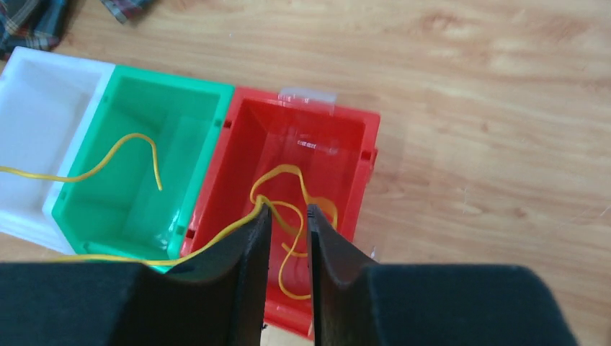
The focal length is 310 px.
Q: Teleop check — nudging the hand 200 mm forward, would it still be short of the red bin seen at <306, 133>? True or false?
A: False
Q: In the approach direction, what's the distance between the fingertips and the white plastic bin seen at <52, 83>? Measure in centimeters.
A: 20.7 cm
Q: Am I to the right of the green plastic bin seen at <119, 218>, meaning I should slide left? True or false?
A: True
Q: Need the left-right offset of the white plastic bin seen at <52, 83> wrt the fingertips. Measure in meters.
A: Left 0.268 m
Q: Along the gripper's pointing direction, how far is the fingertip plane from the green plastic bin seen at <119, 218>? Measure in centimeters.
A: 8.4 cm
